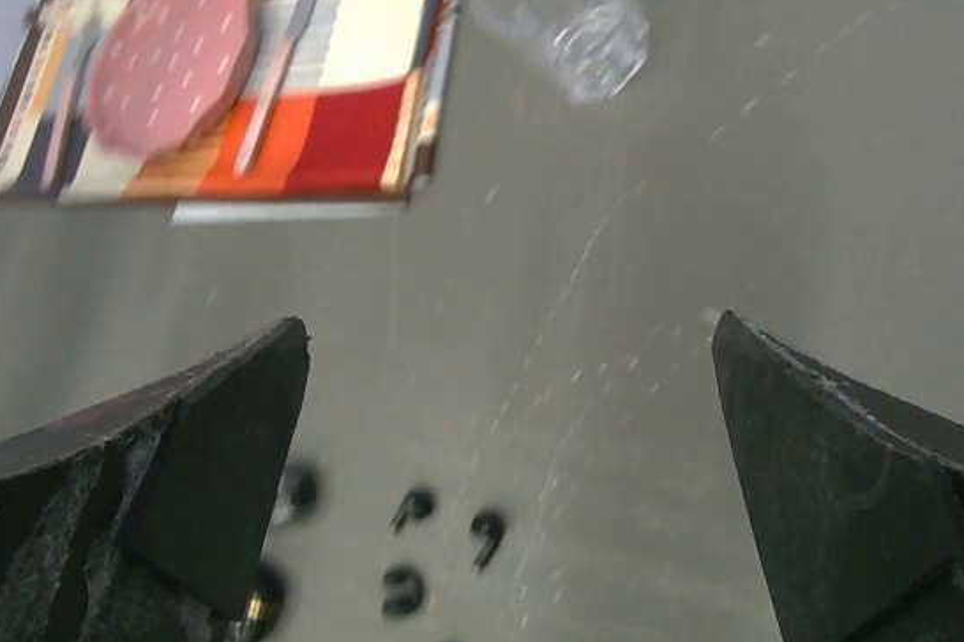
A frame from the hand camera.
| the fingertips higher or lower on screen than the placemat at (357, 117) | lower |
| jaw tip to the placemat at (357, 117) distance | 38.8 centimetres |
